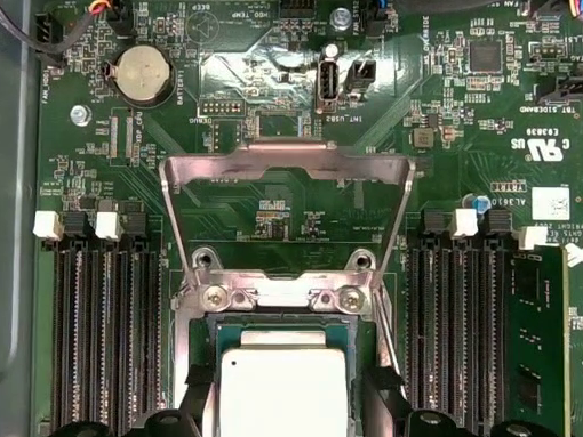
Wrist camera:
<question>What's the distance to the surface at <48, 333> from the camera position? No need to be exact.</question>
<answer>6 in</answer>
<question>What's the distance to the surface at <207, 332> from the camera position? No need to be exact.</question>
<answer>6 in</answer>
<question>What's the distance to the surface at <66, 181> from the camera position? No need to be exact.</question>
<answer>6 in</answer>
<question>What's the distance to the surface at <16, 399> from the camera position? No need to be exact.</question>
<answer>6 in</answer>
